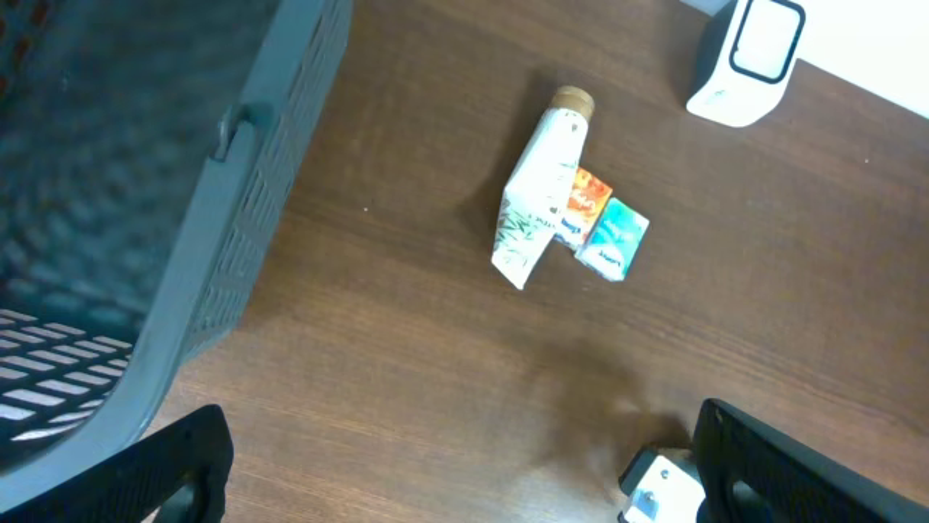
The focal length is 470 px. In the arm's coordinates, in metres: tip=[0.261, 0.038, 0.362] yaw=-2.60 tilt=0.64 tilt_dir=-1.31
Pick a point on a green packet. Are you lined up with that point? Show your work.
Green packet: pixel (607, 252)
Spot straight below the gripper: (384, 354)
Gap right in the picture ≈ 0.222 m
Gap up in the picture ≈ 0.106 m
Picture right, in the arm's axes = (cos(yaw), sin(yaw)) = (cos(-2.60), sin(-2.60)) = (-0.857, -0.516)
Picture up, in the arm's axes = (-sin(yaw), cos(yaw)) = (0.516, -0.857)
Move = gap right * picture right + gap up * picture up = 0.222 * (-0.857, -0.516) + 0.106 * (0.516, -0.857) = (-0.136, -0.205) m
Goal = tip + move = (0.261, 0.038) + (-0.136, -0.205) = (0.125, -0.167) m
Length of the move = sqrt((-0.136)^2 + (-0.205)^2) = 0.246 m
Lined up (within 0.02 m)? 0.246 >= 0.02, so no
